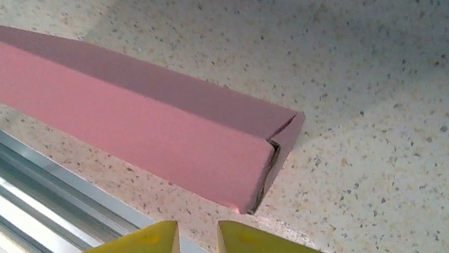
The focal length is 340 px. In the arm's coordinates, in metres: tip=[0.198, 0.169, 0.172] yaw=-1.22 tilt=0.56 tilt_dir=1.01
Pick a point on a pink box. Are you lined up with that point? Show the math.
Pink box: at (219, 142)
Spot straight below the gripper: (228, 205)
Gap right in the image ≈ -0.003 m
Gap up in the image ≈ 0.023 m
Image right, in the arm's axes = (cos(yaw), sin(yaw)) = (cos(-1.22), sin(-1.22)) = (0.344, -0.939)
Image up, in the arm's axes = (-sin(yaw), cos(yaw)) = (0.939, 0.344)
Move = gap right × image right + gap up × image up = -0.003 × (0.344, -0.939) + 0.023 × (0.939, 0.344) = (0.021, 0.011) m
New position = tip + move = (0.198, 0.169) + (0.021, 0.011) = (0.219, 0.180) m
Distance to move = √(0.021² + 0.011²) = 0.024 m
Lined up (within 0.02 m)? 0.024 ≥ 0.02, so no
